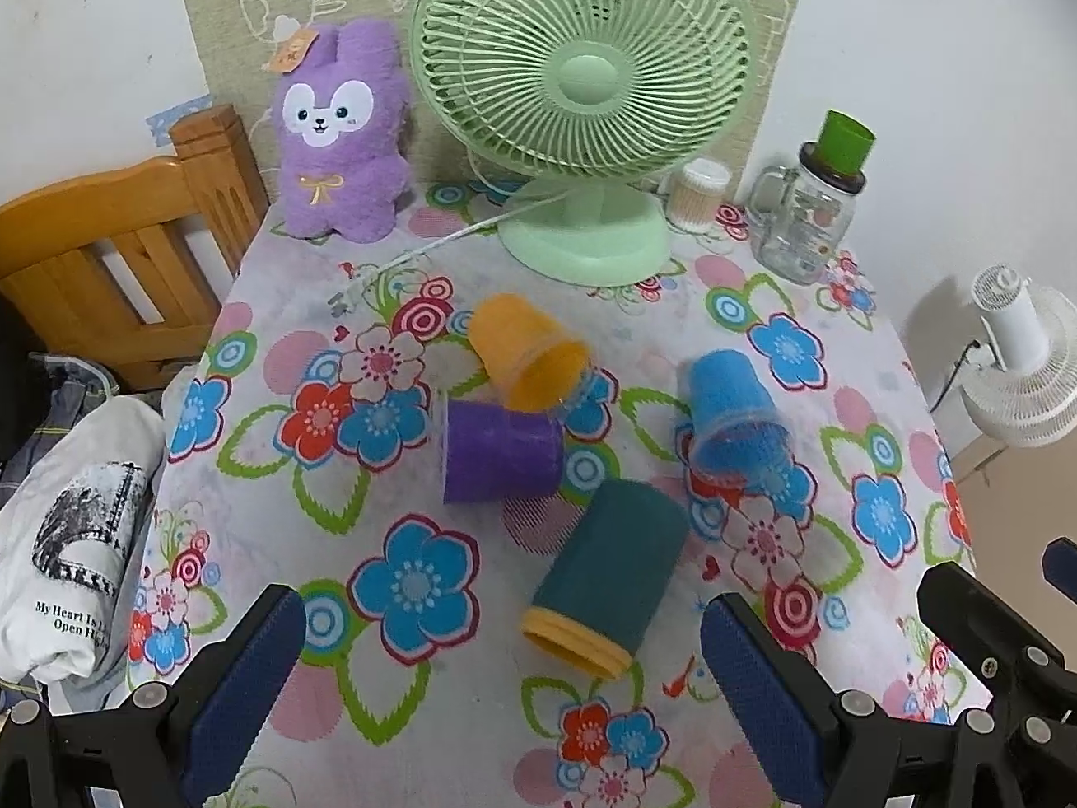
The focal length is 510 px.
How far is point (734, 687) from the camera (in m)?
0.092
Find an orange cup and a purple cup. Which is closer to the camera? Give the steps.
Orange cup: at (519, 351), depth ≈ 32.3 cm
Purple cup: at (496, 455), depth ≈ 29.2 cm
Comparison: 29.2 < 32.3
Closer: purple cup
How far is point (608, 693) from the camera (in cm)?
28.1
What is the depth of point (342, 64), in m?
0.346
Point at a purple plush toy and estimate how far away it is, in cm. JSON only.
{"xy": [341, 105], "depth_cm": 36.0}
